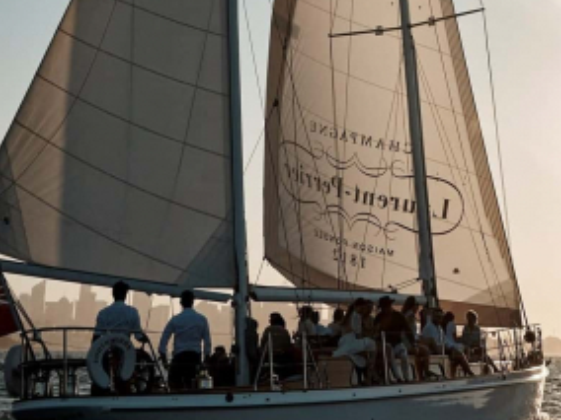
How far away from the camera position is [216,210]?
13770 millimetres

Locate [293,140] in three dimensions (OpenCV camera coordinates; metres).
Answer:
(0.28, -1.49, 18.99)

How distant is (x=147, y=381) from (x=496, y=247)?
31.7 ft

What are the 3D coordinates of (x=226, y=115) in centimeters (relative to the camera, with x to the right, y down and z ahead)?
(-84, -150, 1402)

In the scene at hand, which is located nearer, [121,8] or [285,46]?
[121,8]

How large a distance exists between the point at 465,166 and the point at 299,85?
421cm

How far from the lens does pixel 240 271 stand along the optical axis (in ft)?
45.2

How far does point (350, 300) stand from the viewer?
15.6 meters

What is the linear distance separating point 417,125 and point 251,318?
20.4 feet

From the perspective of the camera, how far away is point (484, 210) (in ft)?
64.5

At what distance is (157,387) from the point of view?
13054 mm

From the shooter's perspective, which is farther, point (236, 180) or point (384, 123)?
point (384, 123)

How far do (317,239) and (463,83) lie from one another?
5386 millimetres

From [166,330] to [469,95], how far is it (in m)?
10.7

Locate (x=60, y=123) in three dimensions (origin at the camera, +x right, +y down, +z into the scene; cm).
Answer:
(-321, -129, 1343)

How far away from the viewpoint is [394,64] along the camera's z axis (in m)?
19.5

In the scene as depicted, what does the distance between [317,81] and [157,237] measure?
22.6ft

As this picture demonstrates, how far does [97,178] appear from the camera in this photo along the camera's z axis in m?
13.5

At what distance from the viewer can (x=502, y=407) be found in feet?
49.6

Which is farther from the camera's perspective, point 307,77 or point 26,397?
point 307,77

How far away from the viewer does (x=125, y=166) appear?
13624mm
